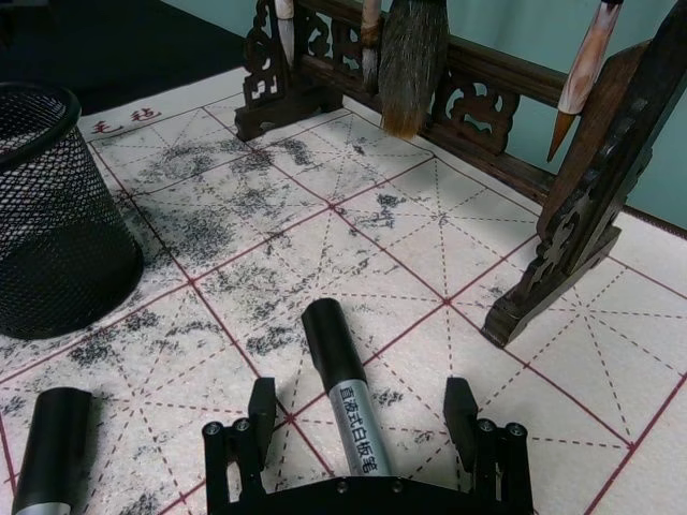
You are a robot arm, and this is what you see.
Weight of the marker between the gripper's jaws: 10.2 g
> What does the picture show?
A black gripper faces a black-capped marker on a white calligraphy mat with red grid lines, with a dark wooden brush rack behind it.
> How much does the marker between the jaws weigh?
10.2 g
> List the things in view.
There are two markers, a black mesh cup, a wooden rack with hanging brushes, a gridded mat and a black gripper.
> Depth order question: does the brush rack near column 569, row 230 come after the mat near column 451, row 225 going away from the camera? Yes or no?
No
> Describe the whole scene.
A white mat with red grid lines and dark ink smudges covers the surface. A carved dark wooden rack holding hanging brushes stands at the back, and a black mesh cup is on the left. Two black-capped markers are in the foreground, one of them between the jaws of a black gripper.
> How far does the mat near column 451, row 225 sit from the spot at pixel column 473, row 453?
6.4 inches
